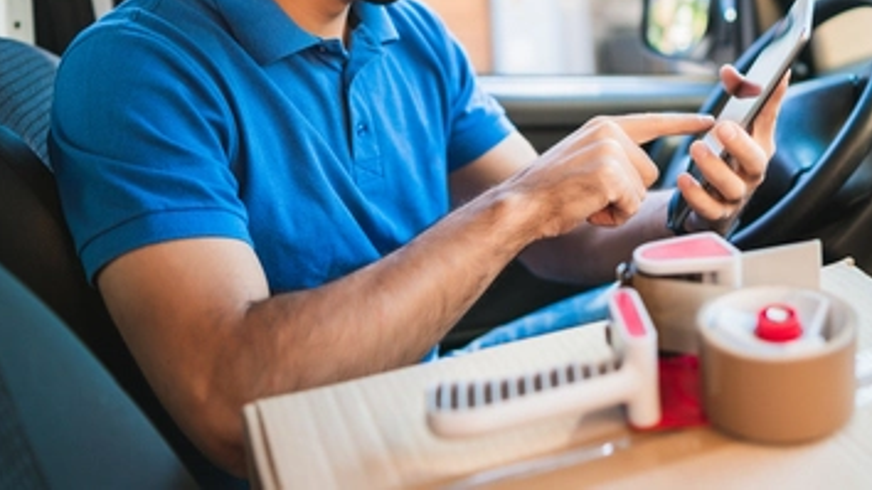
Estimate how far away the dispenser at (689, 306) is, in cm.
70.0
